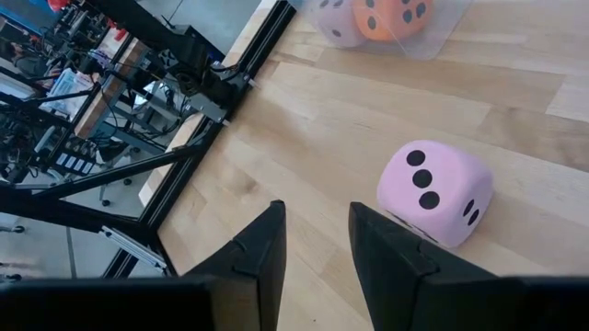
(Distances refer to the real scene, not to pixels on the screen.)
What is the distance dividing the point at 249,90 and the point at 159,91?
2421mm

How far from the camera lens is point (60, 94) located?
67.80 inches

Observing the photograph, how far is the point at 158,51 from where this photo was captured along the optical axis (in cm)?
54.9

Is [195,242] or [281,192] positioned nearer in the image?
[281,192]

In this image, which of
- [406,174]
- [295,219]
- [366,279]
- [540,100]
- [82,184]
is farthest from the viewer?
[82,184]

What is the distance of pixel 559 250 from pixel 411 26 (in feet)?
1.021

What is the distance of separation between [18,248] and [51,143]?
3.849 meters

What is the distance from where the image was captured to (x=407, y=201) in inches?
10.57

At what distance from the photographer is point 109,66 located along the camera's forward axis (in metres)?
1.594

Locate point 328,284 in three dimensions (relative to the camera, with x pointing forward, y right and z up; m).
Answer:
(0.367, 0.043, -0.149)

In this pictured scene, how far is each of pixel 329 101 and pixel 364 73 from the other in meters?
0.070

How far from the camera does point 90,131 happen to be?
1.606m

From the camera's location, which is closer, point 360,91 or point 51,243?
point 360,91

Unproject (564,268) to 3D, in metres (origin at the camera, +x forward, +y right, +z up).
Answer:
(0.246, 0.225, -0.087)

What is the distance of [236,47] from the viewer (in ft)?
2.605

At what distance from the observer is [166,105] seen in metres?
2.621

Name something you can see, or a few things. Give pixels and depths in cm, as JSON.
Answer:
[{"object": "pink die", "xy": [433, 191], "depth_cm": 25.8}]

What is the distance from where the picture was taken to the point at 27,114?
65.09 inches
